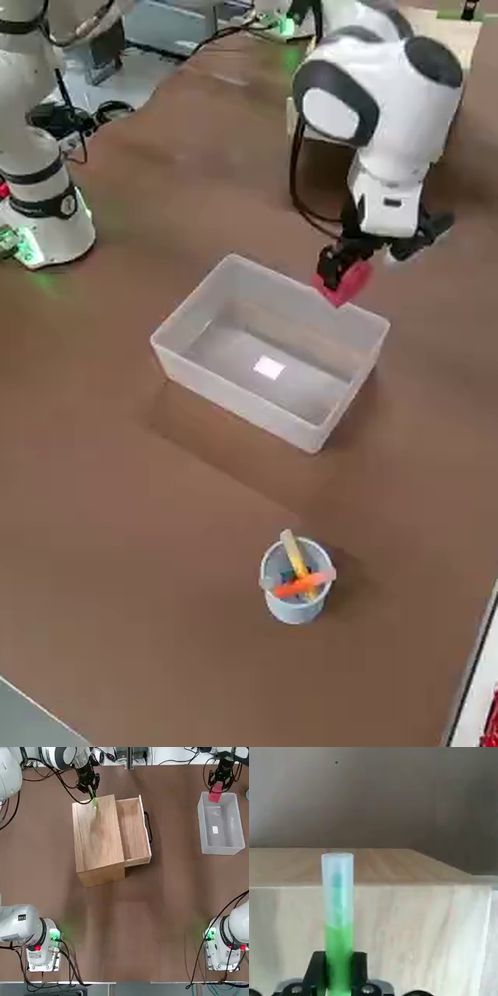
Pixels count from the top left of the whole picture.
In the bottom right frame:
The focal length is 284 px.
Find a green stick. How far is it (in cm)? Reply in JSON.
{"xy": [339, 937], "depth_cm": 13.7}
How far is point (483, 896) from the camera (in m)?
0.201
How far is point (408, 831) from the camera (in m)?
0.409
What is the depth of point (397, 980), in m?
0.210
